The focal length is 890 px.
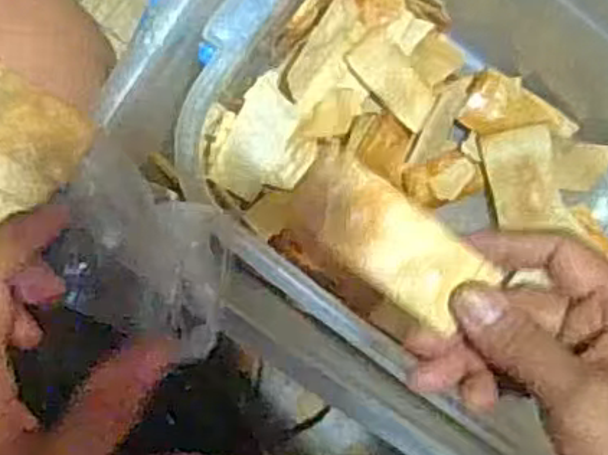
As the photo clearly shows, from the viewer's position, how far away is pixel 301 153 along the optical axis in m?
0.610

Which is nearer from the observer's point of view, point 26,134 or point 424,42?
point 26,134

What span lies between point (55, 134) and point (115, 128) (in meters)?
0.032

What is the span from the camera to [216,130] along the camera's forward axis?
0.630 metres

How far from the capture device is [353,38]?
0.616 metres

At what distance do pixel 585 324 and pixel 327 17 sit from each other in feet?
1.017

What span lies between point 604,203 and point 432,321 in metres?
0.379

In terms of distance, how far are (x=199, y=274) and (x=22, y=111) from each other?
0.345 feet

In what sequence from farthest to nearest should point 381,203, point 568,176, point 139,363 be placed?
point 568,176
point 381,203
point 139,363

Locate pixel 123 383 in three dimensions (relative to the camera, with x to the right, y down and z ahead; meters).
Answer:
(-0.063, 0.055, 0.308)

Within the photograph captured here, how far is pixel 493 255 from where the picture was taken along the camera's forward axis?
0.361m

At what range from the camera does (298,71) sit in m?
0.603

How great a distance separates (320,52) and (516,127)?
15.4 centimetres

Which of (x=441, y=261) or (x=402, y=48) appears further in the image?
(x=402, y=48)

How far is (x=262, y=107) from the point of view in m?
0.608

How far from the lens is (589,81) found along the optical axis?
666mm

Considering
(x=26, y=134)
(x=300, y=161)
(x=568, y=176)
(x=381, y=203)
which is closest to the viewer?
(x=381, y=203)

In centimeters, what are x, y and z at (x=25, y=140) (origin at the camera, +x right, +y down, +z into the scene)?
(-12.1, -3.8, 38.2)

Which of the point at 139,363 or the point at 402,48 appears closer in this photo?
the point at 139,363

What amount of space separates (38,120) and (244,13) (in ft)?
0.438

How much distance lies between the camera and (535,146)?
640 millimetres

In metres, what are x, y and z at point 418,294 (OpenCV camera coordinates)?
(0.045, 0.026, 0.357)

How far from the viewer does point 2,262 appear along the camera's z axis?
10.94 inches
